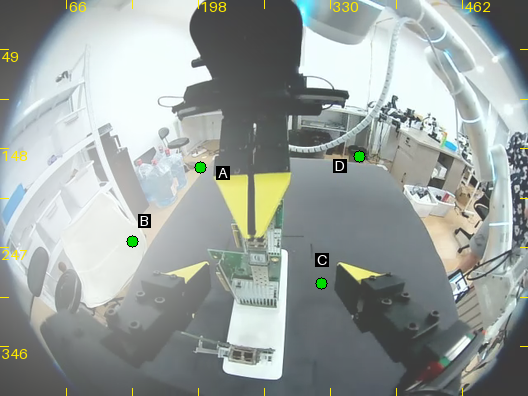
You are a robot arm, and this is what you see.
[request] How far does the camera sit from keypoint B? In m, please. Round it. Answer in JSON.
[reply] {"value_m": 0.7}
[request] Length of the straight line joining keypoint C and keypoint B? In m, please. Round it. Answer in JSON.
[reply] {"value_m": 1.0}
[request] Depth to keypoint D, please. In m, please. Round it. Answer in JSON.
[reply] {"value_m": 2.1}
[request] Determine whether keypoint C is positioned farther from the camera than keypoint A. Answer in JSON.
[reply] {"value": false}
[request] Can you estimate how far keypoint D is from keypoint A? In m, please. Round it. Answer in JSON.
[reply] {"value_m": 2.2}
